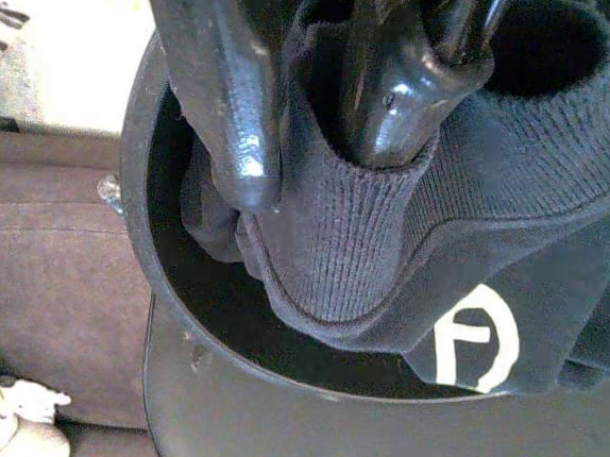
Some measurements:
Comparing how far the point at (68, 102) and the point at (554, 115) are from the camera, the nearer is the point at (554, 115).
